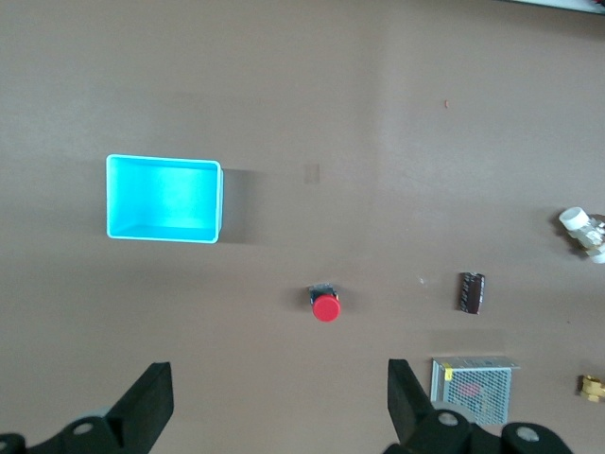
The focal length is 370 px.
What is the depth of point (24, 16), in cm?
50.1
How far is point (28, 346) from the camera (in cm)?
56.4
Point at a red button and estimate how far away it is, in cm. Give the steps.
Position in the image: (326, 305)
Endpoints: (326, 294), (326, 321)
Apparent size = 321 - 294 = 27 px
Real size ~ 3.7 cm
Depth = focal length * real size / apparent size = 370 * 3.7 / 27 = 50.7 cm
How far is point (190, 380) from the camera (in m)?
0.589
